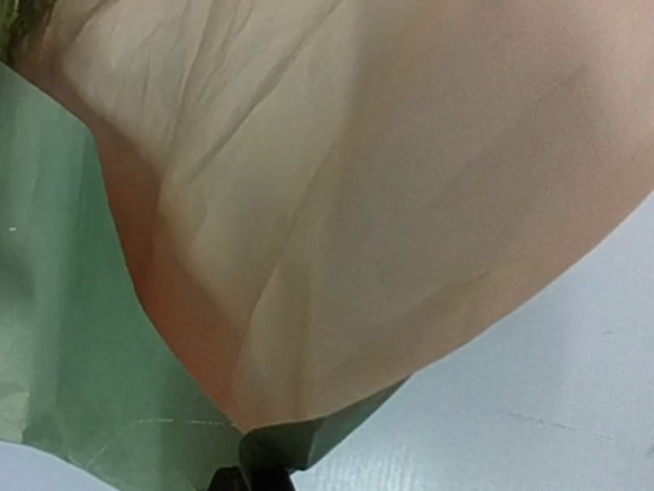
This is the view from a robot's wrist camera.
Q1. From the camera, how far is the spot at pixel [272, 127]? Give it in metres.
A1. 0.199

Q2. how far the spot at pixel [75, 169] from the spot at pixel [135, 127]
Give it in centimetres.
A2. 3.1

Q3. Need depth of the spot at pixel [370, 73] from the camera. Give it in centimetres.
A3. 19.6

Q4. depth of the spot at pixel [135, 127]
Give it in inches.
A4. 8.2

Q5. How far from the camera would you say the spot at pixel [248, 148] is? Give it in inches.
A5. 7.9

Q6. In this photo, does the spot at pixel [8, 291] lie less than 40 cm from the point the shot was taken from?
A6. Yes

